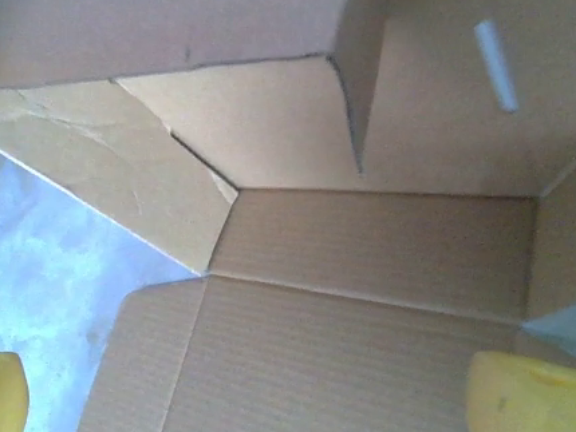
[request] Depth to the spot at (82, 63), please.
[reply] It's about 4in away.
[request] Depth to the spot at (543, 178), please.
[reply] It's about 8in away.
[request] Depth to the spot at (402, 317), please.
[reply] It's about 8in away.
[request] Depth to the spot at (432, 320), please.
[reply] It's about 8in away.
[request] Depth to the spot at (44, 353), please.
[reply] It's about 12in away.
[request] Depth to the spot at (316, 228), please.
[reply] It's about 10in away.
